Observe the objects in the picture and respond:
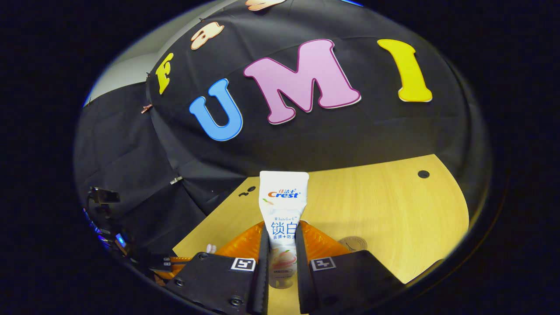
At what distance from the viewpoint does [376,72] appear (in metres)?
0.295

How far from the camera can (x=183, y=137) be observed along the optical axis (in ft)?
2.569

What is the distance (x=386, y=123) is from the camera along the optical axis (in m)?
0.401

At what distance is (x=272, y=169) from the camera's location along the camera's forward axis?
787 mm

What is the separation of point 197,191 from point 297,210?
3.484 ft

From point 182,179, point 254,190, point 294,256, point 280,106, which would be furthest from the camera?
point 182,179

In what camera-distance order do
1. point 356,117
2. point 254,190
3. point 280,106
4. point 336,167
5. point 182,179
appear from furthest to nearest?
point 182,179, point 254,190, point 336,167, point 280,106, point 356,117

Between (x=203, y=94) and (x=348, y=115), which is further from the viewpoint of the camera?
(x=203, y=94)

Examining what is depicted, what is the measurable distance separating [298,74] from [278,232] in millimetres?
526

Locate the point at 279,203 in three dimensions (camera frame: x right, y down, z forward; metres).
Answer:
(-0.001, 0.045, 0.128)

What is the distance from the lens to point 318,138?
564mm

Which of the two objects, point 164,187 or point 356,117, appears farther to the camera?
point 164,187

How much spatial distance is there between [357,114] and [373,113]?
0.066 meters

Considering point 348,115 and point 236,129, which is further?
point 236,129

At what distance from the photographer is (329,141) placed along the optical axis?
22.02 inches

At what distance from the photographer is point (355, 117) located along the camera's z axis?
445mm

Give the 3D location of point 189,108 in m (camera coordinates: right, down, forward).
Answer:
(-0.531, -0.351, 0.635)

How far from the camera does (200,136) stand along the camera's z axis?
29.66 inches

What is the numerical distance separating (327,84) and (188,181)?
1.100 m

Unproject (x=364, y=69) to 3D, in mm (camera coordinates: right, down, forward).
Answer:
(282, -351, 310)

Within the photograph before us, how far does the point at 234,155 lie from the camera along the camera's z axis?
0.791 metres

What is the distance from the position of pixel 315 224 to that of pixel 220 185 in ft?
2.591

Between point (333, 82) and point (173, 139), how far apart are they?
1.031m
